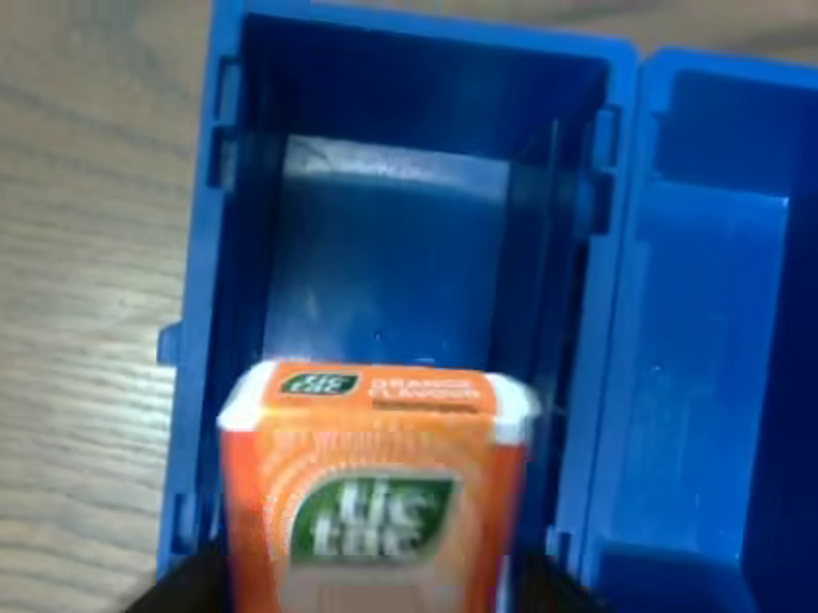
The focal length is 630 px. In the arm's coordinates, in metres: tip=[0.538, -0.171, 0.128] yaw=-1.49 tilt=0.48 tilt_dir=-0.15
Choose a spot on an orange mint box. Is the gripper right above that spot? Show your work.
Orange mint box: at (377, 509)
Spot straight below the gripper: (360, 579)
Gap right in the image ≈ 0.000 m
Gap up in the image ≈ 0.016 m
Image right, in the arm's axes = (cos(yaw), sin(yaw)) = (cos(-1.49), sin(-1.49)) = (0.081, -0.997)
Image up, in the arm's axes = (-sin(yaw), cos(yaw)) = (0.997, 0.081)
Move = gap right × image right + gap up × image up = 0.000 × (0.081, -0.997) + 0.016 × (0.997, 0.081) = (0.016, 0.001) m
Goal = tip + move = (0.538, -0.171) + (0.016, 0.001) = (0.554, -0.170) m
Length of the move = √(0.016² + 0.001²) = 0.016 m
Lined up (within 0.02 m)? 0.016 < 0.02, so yes
